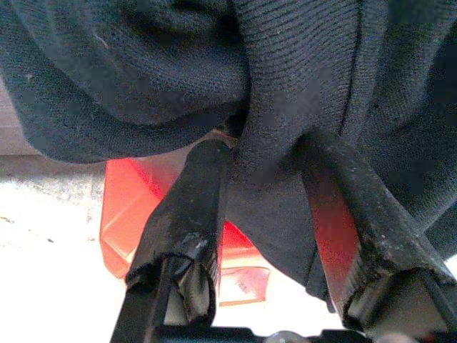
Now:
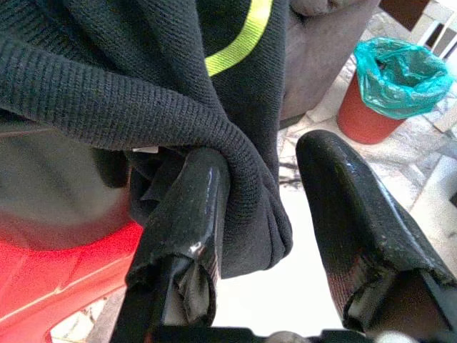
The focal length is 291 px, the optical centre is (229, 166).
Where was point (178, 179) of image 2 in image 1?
on the gripper
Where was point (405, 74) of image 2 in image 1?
out of view
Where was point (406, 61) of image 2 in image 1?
out of view
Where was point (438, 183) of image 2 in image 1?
out of view
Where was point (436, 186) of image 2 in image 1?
out of view
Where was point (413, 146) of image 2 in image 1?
out of view
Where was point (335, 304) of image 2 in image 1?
on the gripper
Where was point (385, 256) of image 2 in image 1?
on the gripper
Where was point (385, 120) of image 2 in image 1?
out of view
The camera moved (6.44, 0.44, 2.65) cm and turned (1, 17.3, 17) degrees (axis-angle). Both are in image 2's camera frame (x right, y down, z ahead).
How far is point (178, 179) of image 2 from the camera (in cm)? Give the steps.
Same point in image 1: it moves with the camera, so can't triangulate
Estimated depth ≈ 8.0 cm
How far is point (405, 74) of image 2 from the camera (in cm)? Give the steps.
Same point in image 1: out of view, so can't triangulate
Estimated depth ≈ 91.3 cm
